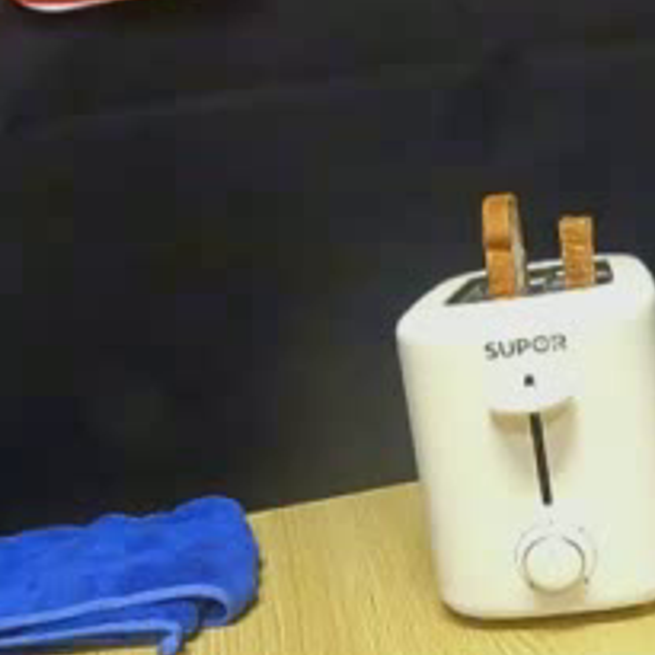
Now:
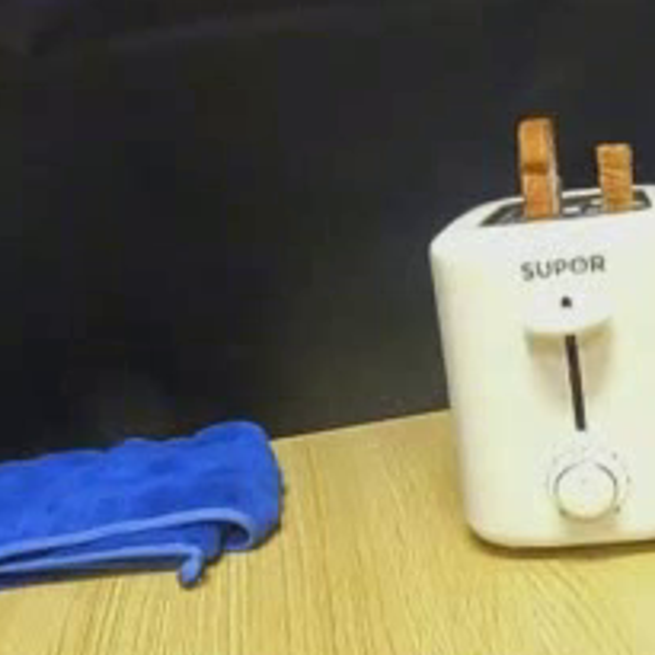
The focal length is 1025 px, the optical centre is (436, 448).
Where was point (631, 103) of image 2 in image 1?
[592, 173]
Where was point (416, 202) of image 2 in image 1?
[383, 277]
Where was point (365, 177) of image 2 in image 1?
[332, 252]
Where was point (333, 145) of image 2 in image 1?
[301, 220]
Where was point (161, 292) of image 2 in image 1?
[135, 367]
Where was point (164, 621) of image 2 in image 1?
out of view
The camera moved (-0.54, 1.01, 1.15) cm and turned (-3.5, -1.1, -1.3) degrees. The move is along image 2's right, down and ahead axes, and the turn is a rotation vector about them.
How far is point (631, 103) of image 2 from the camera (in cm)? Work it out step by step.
Same point in image 1: (592, 173)
Lens distortion: too large to triangulate
Depth ≈ 64.0 cm
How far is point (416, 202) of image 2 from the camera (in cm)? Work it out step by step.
Same point in image 1: (383, 277)
Lens distortion: too large to triangulate
Depth ≈ 65.5 cm
